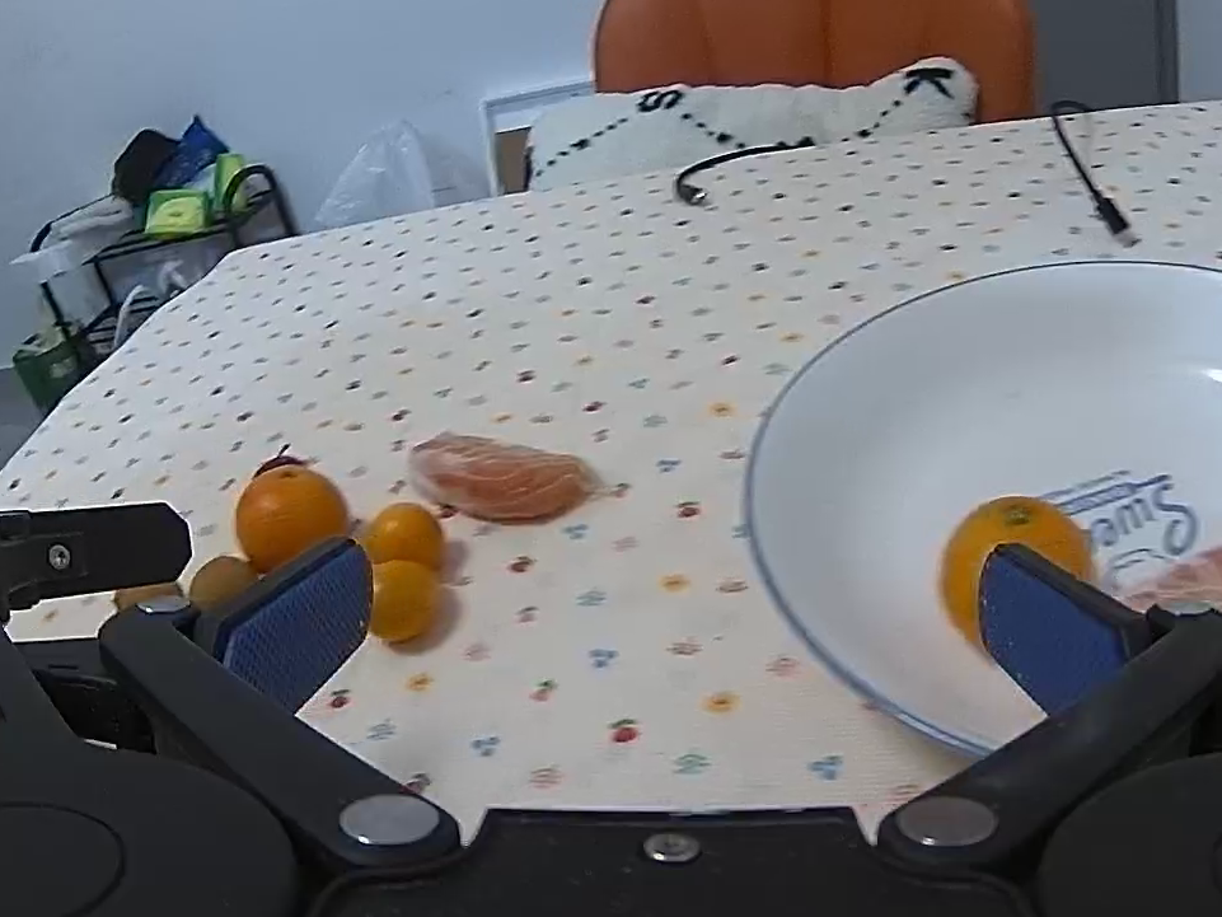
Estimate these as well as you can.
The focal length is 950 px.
(1) The white plate at pixel (1190, 407) is where the small orange at pixel (406, 528) has to end up. Which way does it move, left or right?
Solution: right
(2) If the robot picked up the white plate at pixel (1190, 407), would it need to carry it left or right to reach the peeled pomelo segment at pixel (477, 477)?
Solution: left
(3) Is the peeled pomelo segment at pixel (477, 477) narrow enough to fit in the gripper, which opens to 4 cm? Yes or no?
Solution: Yes
